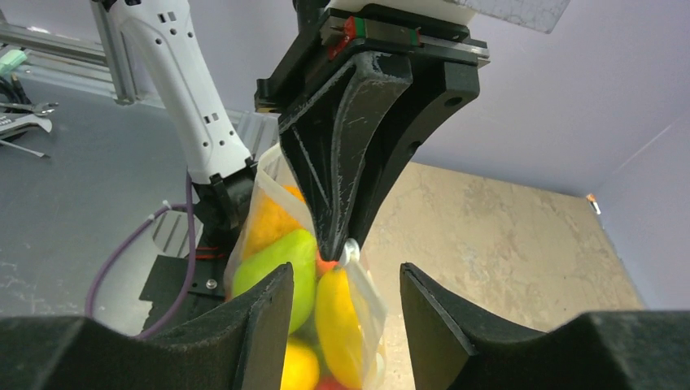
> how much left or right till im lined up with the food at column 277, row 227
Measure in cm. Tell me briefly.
Roughly 5.5 cm left for the food at column 277, row 227.
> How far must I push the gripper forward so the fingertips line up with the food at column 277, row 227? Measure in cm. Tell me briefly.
Roughly 8.7 cm ahead of the tips.
